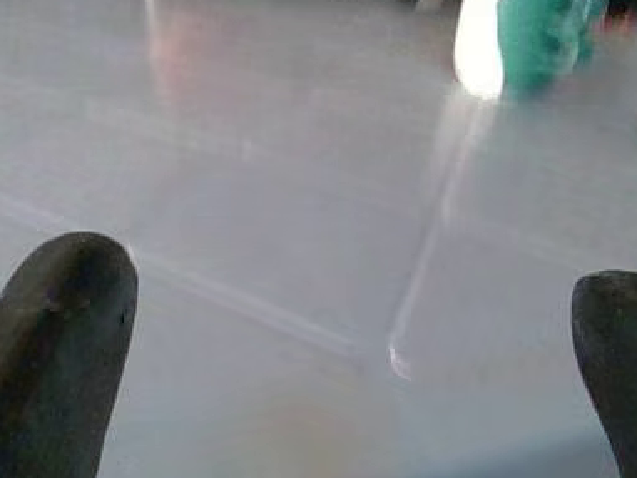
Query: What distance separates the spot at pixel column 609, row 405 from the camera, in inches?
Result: The depth is 3.6 inches.
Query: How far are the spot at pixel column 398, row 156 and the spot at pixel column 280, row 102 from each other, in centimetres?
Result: Roughly 9.8 centimetres in a straight line.
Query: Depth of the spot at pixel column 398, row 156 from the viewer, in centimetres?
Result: Approximately 36.6 centimetres.
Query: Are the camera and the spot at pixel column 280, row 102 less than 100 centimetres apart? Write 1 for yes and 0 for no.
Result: 1
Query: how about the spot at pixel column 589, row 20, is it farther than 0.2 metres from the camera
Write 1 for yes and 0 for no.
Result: 1
